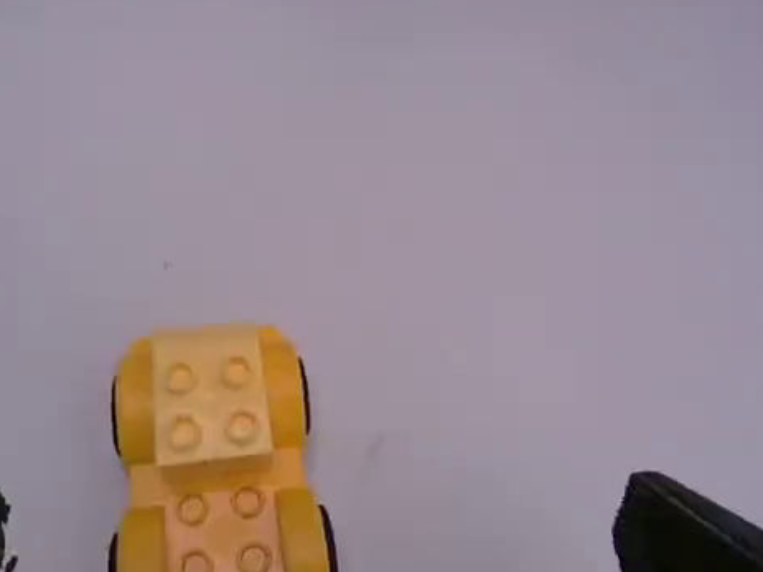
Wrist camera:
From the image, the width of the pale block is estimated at 0.031 m.
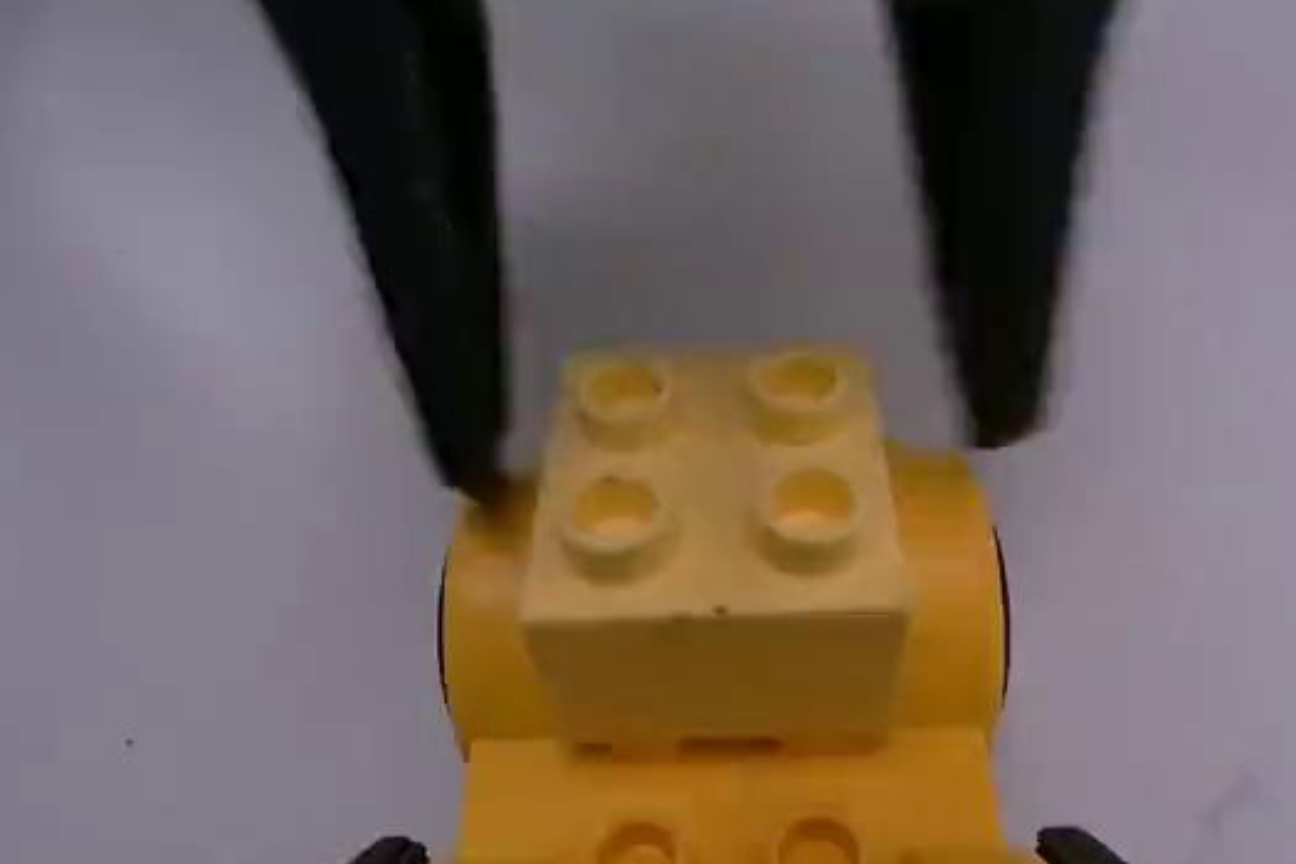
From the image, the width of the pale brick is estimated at 0.032 m.
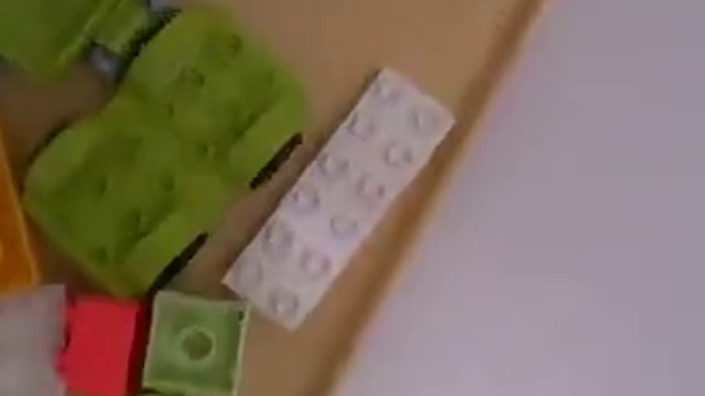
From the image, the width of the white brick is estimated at 0.032 m.
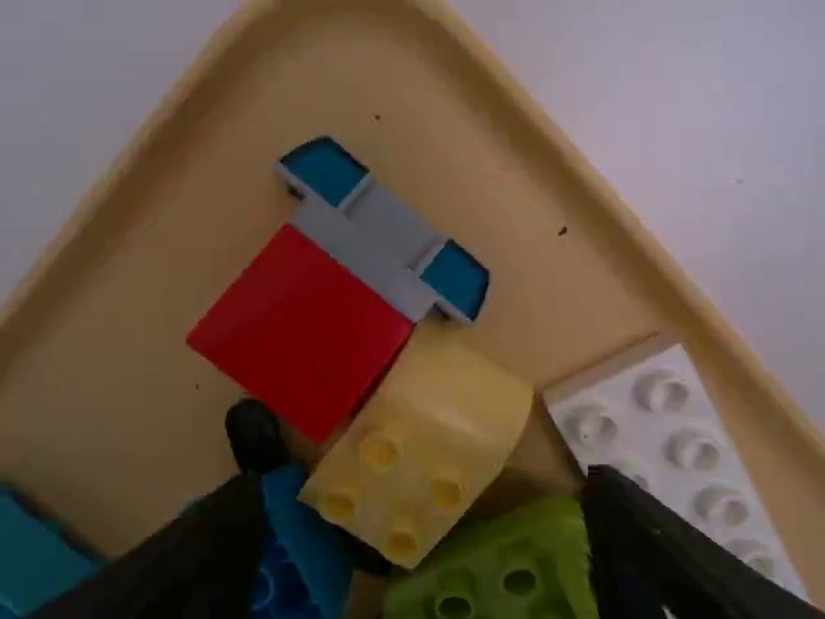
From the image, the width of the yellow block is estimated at 0.032 m.
